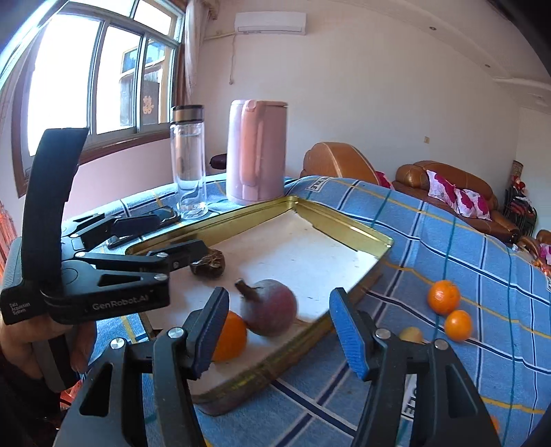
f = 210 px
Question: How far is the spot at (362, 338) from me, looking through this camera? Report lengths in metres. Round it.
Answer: 0.07 m

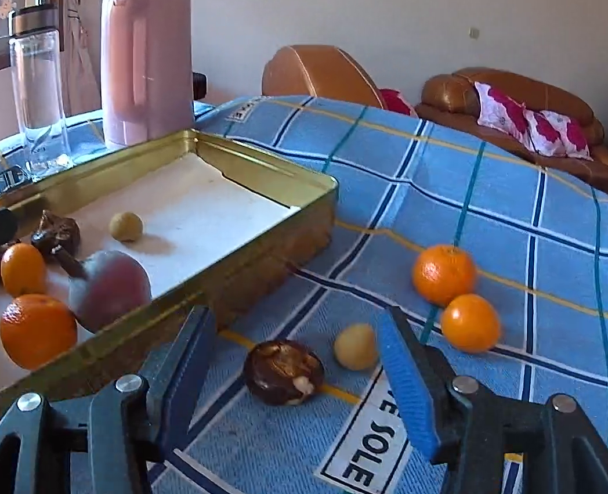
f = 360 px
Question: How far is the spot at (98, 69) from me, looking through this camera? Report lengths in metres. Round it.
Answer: 1.86 m

